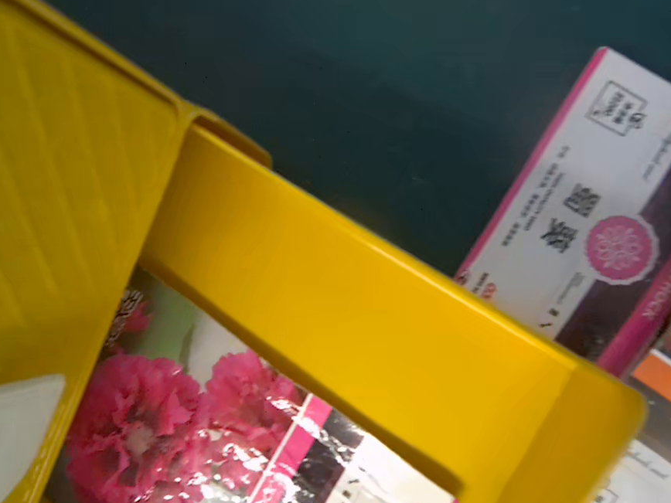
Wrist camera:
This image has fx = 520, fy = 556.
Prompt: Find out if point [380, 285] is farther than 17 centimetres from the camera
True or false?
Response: true

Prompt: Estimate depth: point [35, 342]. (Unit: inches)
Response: 5.3 inches

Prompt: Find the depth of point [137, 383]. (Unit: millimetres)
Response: 230 millimetres

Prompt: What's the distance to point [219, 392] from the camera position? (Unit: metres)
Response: 0.225 metres

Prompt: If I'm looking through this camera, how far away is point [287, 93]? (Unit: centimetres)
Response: 23.5 centimetres

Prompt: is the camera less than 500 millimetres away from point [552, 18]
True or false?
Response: true

